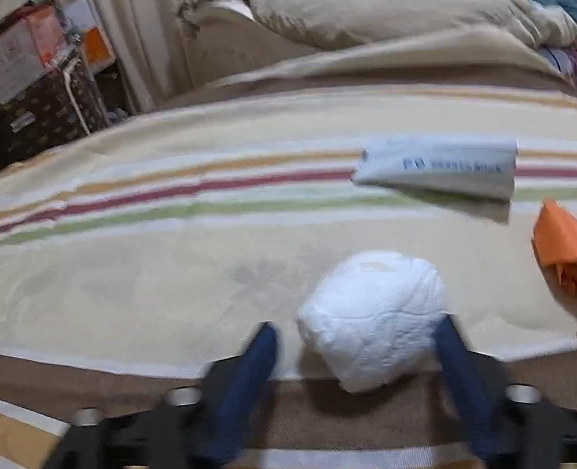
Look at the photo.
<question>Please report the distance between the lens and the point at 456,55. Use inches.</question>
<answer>About 10.4 in.</answer>
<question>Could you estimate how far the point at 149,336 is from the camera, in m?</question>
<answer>0.148 m or so.</answer>
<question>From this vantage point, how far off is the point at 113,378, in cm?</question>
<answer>13.5 cm from the camera.</answer>
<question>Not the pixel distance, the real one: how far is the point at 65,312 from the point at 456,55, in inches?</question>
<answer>Best guess: 14.1 in.</answer>
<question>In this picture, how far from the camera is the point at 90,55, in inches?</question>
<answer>Its depth is about 47.9 in.</answer>
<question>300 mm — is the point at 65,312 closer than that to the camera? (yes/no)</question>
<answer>yes</answer>
